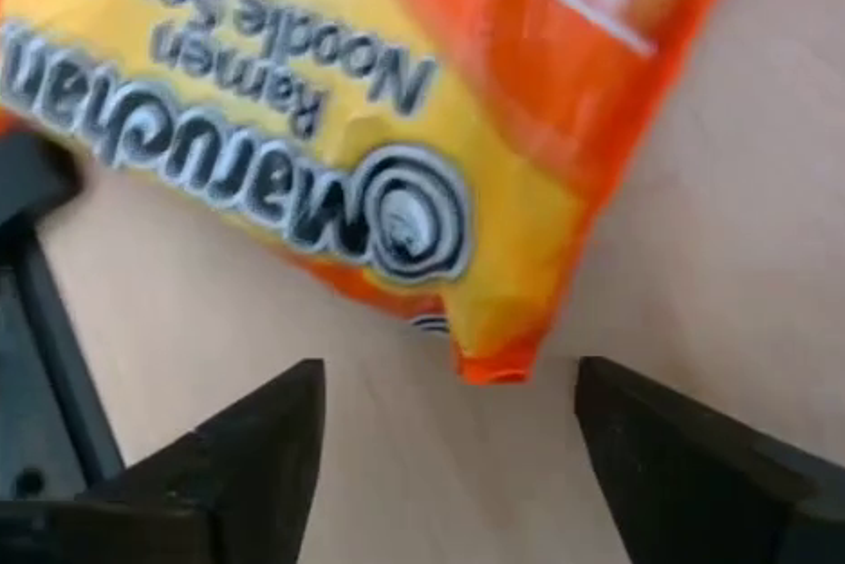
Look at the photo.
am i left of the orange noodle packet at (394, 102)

no

